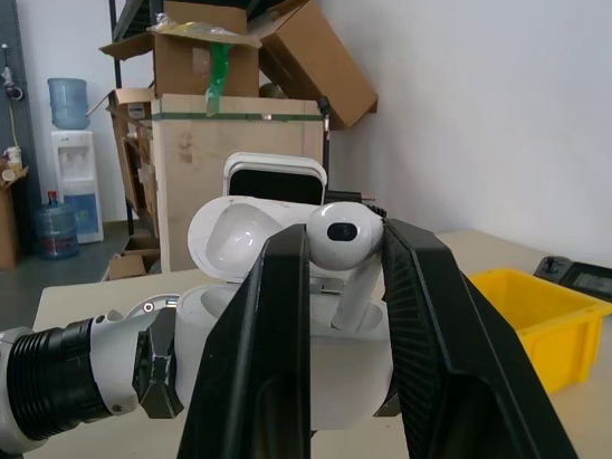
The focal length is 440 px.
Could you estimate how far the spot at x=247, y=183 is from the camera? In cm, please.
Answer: about 20.5 cm
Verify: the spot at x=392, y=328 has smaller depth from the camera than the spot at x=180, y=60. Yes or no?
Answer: yes
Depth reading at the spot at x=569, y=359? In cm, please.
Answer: about 41.0 cm
